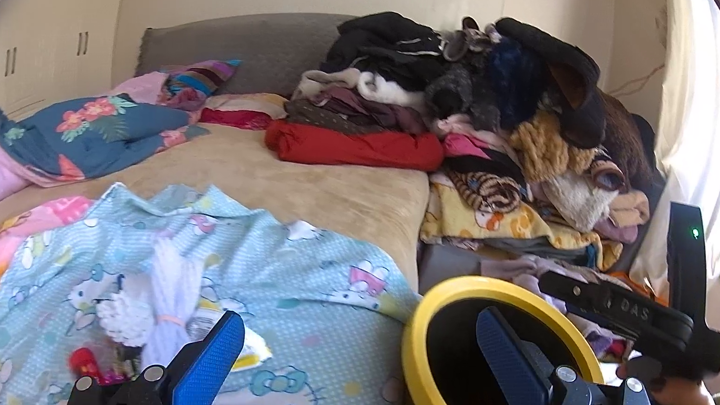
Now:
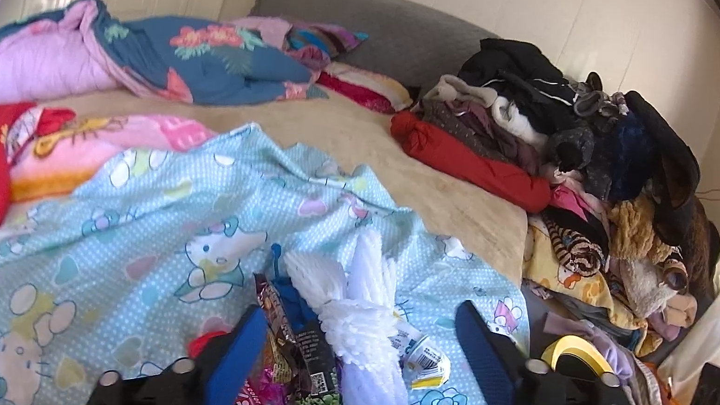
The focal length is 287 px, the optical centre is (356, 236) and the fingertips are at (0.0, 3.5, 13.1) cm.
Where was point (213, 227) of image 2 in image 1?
[85, 276]
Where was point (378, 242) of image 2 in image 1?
[171, 252]
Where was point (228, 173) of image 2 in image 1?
[96, 231]
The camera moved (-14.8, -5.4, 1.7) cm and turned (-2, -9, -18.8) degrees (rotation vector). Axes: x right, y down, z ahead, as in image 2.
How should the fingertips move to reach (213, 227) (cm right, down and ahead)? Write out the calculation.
In image 1: (85, 276)
Lens distortion: too large to triangulate
Depth ~ 26.2 cm
Right of the camera ~ -14.4 cm
Down from the camera ~ -0.9 cm
Offset = (right, down, depth) - fingertips = (-14.4, -0.9, 26.2) - (0.0, 3.5, 13.1) = (-14.4, -4.4, 13.1) cm
If I closed now, would that point be between the fingertips? no
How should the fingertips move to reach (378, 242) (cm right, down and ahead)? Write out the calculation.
In image 1: (171, 252)
Lens distortion: too large to triangulate
Depth ~ 22.7 cm
Right of the camera = (x - centre x) * depth / focal length = (378 - 356) * 22.7 / 287 = 1.7 cm
Down from the camera = (y - centre y) * depth / focal length = (242 - 236) * 22.7 / 287 = 0.5 cm
Offset = (right, down, depth) - fingertips = (1.7, 0.5, 22.7) - (0.0, 3.5, 13.1) = (1.7, -3.0, 9.6) cm
If I closed now, would that point be between the fingertips? no
